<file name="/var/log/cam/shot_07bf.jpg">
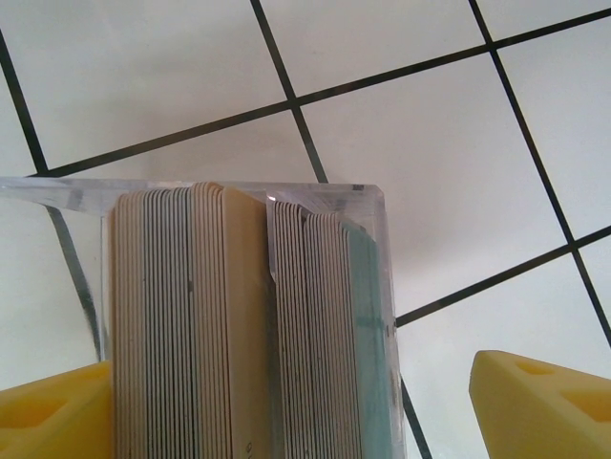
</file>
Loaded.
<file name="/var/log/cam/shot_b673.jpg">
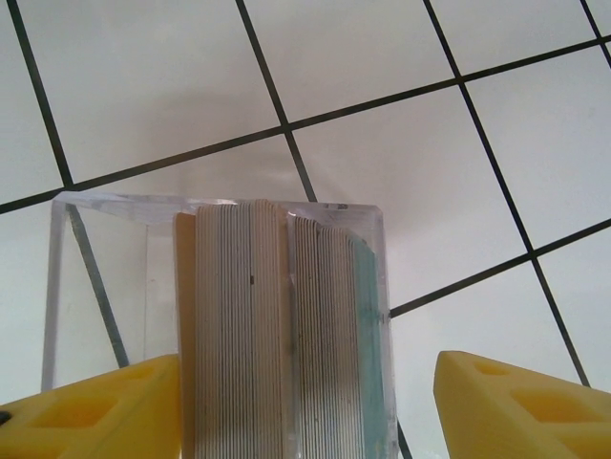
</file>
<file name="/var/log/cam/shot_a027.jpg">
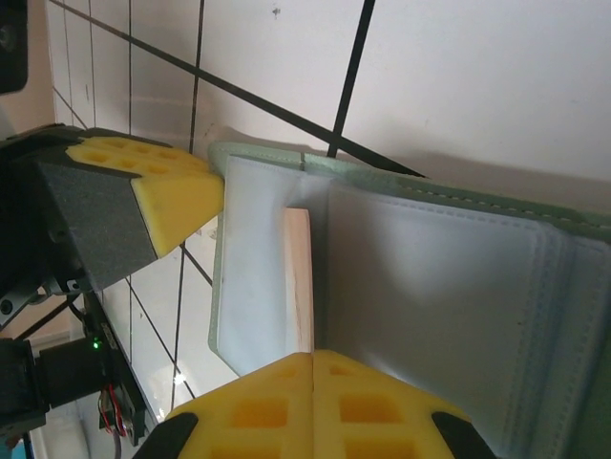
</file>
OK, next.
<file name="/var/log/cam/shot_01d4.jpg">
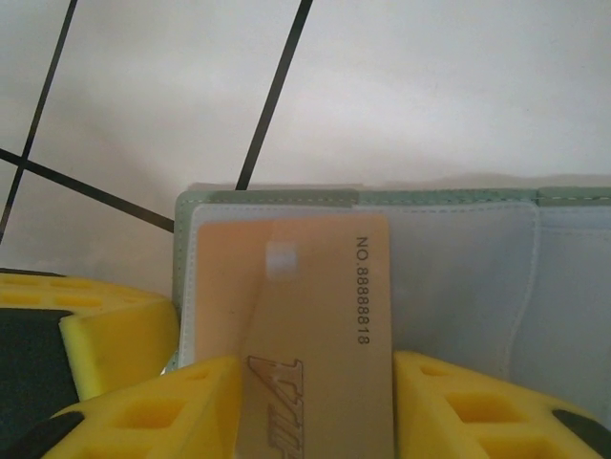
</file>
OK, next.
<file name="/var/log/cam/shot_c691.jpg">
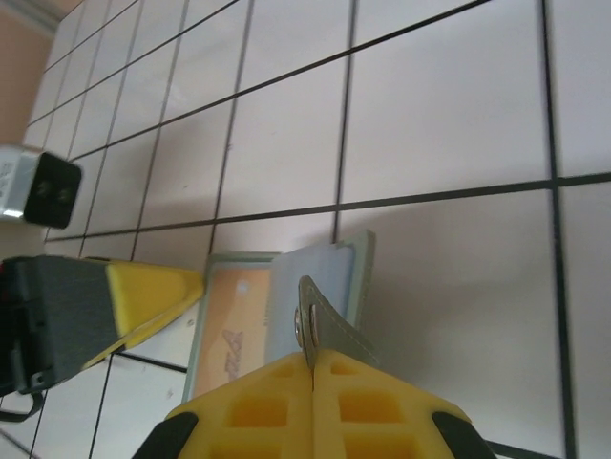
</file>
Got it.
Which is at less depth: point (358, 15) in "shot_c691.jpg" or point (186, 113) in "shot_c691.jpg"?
point (358, 15) in "shot_c691.jpg"
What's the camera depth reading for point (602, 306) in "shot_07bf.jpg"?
17.0 cm
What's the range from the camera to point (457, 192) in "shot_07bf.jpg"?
16.5 cm
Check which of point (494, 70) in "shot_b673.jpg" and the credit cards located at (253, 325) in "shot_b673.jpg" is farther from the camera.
point (494, 70) in "shot_b673.jpg"
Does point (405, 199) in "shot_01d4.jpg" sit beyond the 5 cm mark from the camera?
yes
